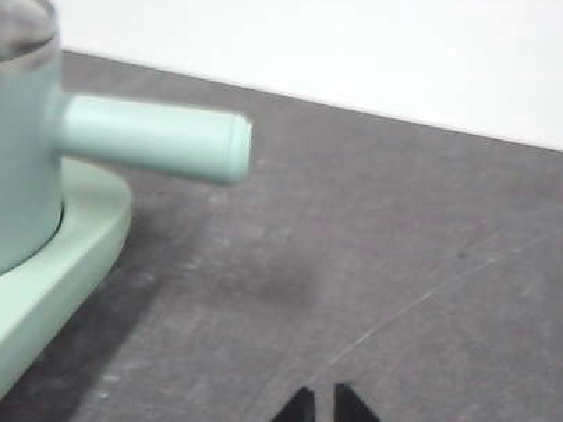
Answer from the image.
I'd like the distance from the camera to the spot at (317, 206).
I'd estimate 49.9 cm.
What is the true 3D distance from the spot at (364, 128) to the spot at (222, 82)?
Just about 18.1 cm.
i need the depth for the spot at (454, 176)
The camera is 59.6 cm from the spot at (454, 176).
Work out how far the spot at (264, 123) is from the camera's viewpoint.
Looks like 65.0 cm.
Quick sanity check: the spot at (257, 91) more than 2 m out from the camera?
no
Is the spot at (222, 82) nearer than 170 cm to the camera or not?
yes
